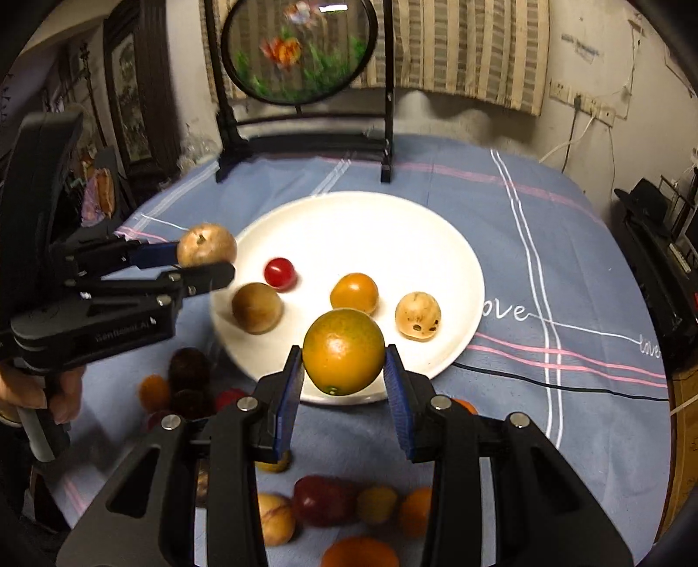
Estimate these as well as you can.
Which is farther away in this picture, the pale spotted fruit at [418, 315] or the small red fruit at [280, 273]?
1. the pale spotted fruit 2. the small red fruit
2.

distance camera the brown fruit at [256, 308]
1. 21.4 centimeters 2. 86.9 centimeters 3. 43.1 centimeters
1.

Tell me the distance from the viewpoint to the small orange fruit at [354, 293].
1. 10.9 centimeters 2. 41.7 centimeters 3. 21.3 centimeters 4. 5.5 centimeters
3.

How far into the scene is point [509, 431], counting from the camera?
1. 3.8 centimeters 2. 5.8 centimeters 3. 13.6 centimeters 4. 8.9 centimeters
2.

